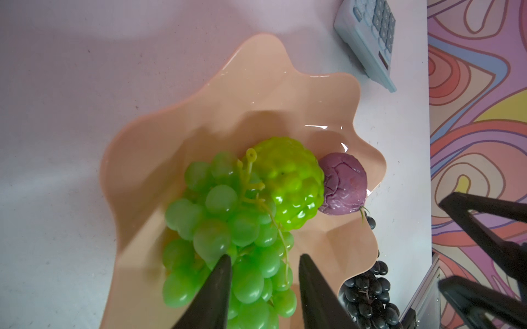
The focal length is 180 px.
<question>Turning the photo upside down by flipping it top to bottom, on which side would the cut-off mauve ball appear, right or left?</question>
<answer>Right</answer>
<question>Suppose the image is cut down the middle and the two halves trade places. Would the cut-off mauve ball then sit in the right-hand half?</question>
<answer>No</answer>
